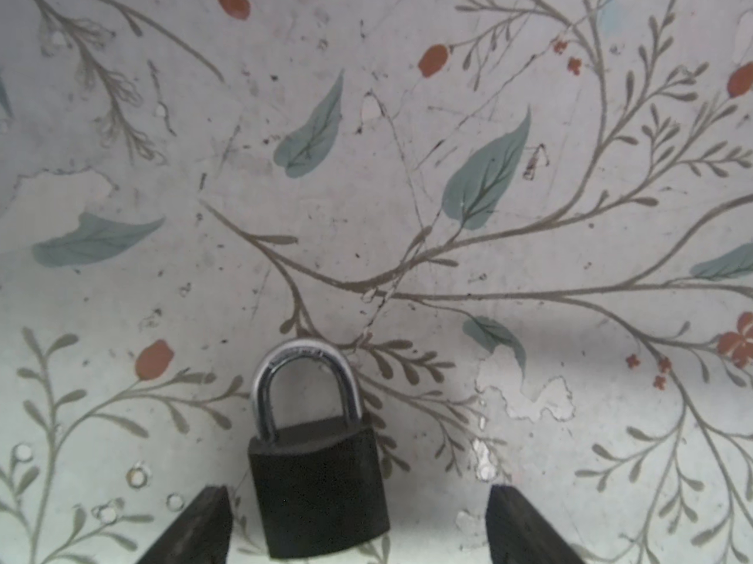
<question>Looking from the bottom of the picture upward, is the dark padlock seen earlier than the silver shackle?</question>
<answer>yes</answer>
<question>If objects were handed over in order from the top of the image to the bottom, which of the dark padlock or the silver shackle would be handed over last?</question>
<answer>the dark padlock</answer>
